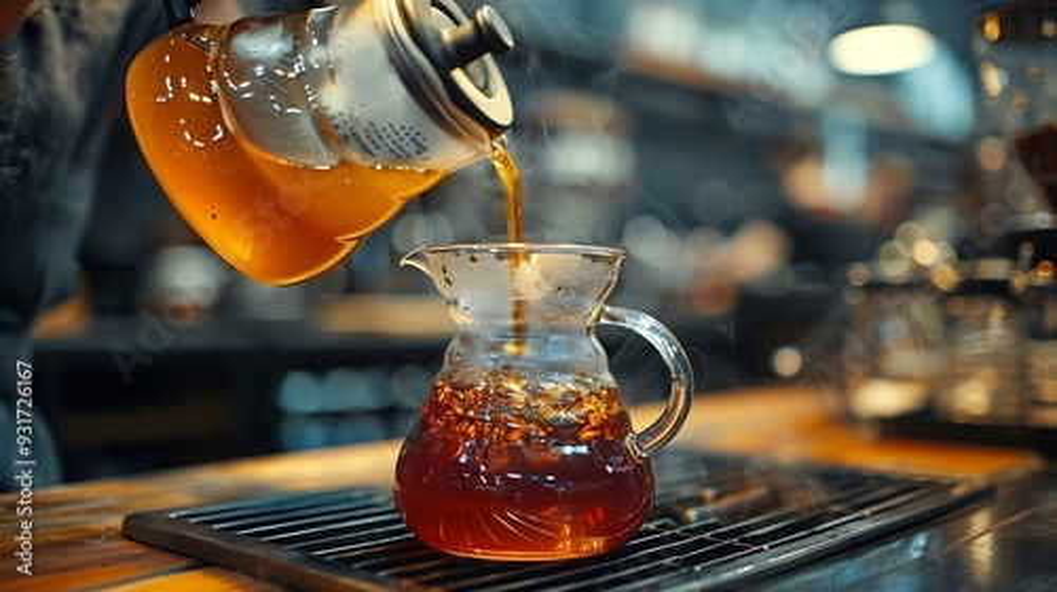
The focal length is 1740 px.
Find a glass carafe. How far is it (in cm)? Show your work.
Location: (531, 409)
Edge pixels: (523, 557), (544, 244)
Apparent span = √((544 − 523)² + (557 − 244)²) = 314 px
Real span ≈ 13.2 cm
Depth = focal length × real span ÷ apparent span = 1740 × 13.2 ÷ 314 = 73.1 cm
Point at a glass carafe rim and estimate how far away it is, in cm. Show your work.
Location: (529, 248)
Edge pixels: (417, 250), (626, 252)
Apparent span = √((626 − 417)² + (252 − 250)²) = 209 px
Real span ≈ 8.7 cm
Depth = focal length × real span ÷ apparent span = 1740 × 8.7 ÷ 209 = 72.4 cm
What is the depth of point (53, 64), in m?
0.955
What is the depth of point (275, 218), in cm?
74.5
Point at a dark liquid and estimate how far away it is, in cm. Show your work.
Location: (521, 474)
Edge pixels: (398, 468), (652, 481)
Apparent span = √((652 − 398)² + (481 − 468)²) = 254 px
Real span ≈ 10.5 cm
Depth = focal length × real span ÷ apparent span = 1740 × 10.5 ÷ 254 = 71.9 cm
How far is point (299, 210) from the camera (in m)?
0.744
